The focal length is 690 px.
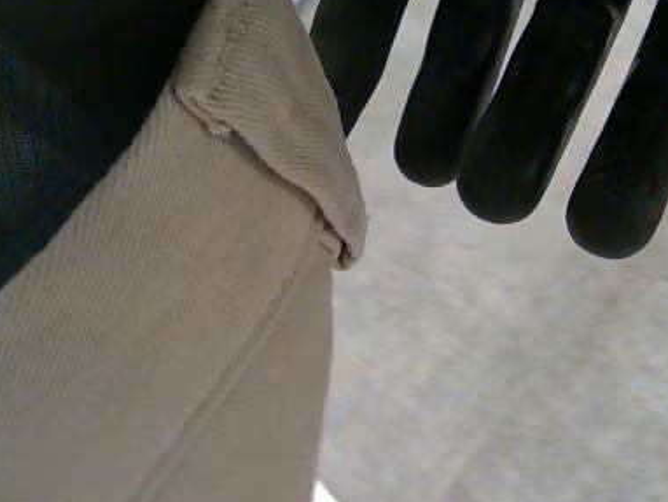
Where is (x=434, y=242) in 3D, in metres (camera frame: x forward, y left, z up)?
(0.773, -0.114, 0.010)

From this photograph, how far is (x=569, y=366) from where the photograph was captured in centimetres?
65.8

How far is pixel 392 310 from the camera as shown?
790 mm

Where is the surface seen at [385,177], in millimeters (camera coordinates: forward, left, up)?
(830, -63, 89)

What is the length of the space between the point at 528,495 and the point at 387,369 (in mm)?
205

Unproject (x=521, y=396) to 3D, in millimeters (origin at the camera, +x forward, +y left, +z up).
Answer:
(681, -189, -146)

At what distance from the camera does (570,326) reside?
66.4cm

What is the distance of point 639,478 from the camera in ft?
1.97

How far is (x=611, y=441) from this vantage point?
2.040 ft

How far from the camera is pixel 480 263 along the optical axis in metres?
0.74

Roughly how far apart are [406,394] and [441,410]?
1.82 inches

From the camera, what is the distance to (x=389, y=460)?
0.76 m

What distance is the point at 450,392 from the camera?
729 mm

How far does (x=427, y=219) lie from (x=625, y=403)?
292 mm

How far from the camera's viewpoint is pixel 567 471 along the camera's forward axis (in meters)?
0.64
